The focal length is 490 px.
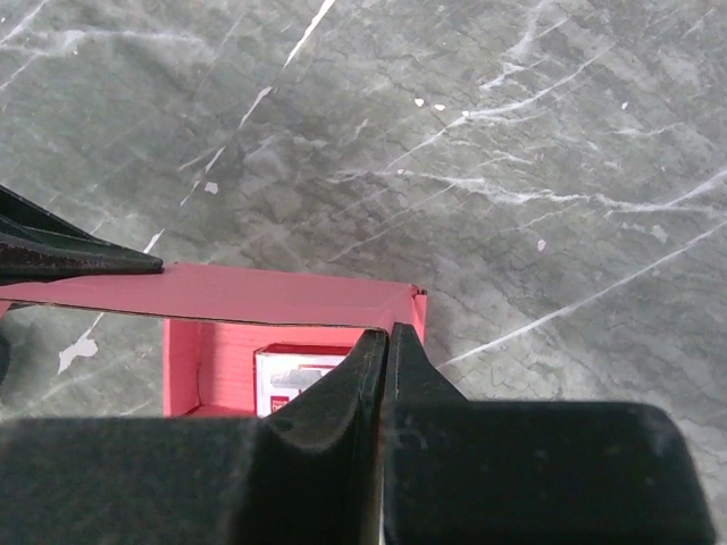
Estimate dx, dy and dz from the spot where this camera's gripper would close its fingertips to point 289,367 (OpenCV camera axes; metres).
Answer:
(-0.047, 0.031, 0.109)

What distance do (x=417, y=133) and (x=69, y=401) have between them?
0.861 ft

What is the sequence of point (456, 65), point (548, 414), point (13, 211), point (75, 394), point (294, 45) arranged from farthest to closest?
1. point (75, 394)
2. point (294, 45)
3. point (456, 65)
4. point (13, 211)
5. point (548, 414)

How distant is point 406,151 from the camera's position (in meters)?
0.249

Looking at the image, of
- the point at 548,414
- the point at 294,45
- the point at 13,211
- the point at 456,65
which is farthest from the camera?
the point at 294,45

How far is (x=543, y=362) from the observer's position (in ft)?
0.781

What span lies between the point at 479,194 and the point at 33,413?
1.003 feet

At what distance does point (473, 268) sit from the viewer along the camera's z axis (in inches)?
9.61

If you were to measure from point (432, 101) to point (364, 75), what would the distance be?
0.125 feet

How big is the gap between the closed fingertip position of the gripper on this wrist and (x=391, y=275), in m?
0.108

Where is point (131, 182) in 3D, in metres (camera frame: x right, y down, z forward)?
(-0.131, -0.051, 0.293)

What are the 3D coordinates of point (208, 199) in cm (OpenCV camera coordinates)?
(-8.5, -4.0, 28.1)

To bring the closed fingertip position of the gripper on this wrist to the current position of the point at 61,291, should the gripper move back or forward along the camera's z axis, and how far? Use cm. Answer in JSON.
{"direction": "forward", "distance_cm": 3.0}

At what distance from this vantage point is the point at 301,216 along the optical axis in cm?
26.7

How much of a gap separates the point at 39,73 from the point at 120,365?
0.177 metres

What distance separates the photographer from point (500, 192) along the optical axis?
238 millimetres

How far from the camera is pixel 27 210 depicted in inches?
8.31

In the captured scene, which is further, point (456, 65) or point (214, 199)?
point (214, 199)

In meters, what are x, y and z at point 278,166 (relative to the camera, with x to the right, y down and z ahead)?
(-0.044, -0.057, 0.268)

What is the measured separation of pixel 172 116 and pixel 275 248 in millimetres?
94

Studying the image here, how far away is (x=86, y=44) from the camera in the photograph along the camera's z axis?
294 mm

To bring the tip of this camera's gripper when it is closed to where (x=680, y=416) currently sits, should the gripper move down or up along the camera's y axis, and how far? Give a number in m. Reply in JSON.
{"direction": "down", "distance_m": 0.051}

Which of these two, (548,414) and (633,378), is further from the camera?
(633,378)

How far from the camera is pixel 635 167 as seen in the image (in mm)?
220

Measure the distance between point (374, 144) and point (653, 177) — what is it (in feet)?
0.448

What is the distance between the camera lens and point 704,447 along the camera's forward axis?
0.220 m
